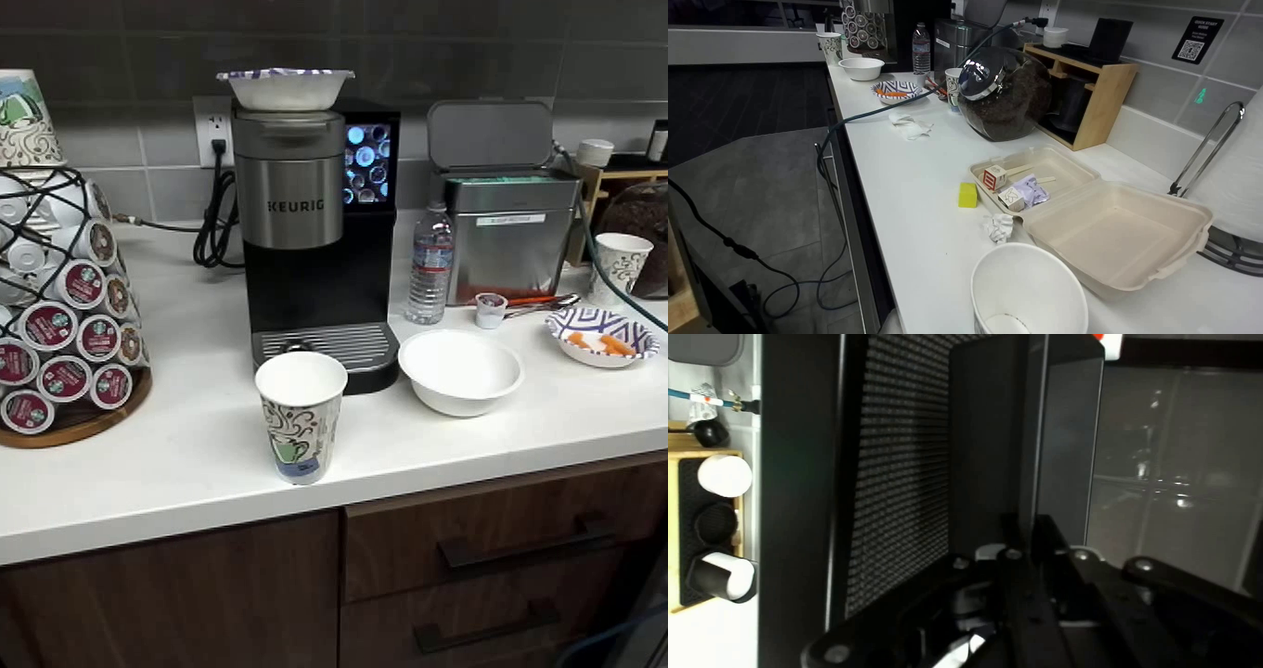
extra depth of the black vertical panel seen at column 797, row 494 over the black tray seen at column 1035, row 428 - 3.7 centimetres
pixel column 866, row 445 distance to camera - 19.4 centimetres
pixel column 1133, row 564 z distance from camera - 12.1 centimetres
pixel column 1053, row 474 depth value - 31.3 centimetres
more remote of pixel column 1161, row 543 and pixel column 722, row 565 - pixel column 722, row 565
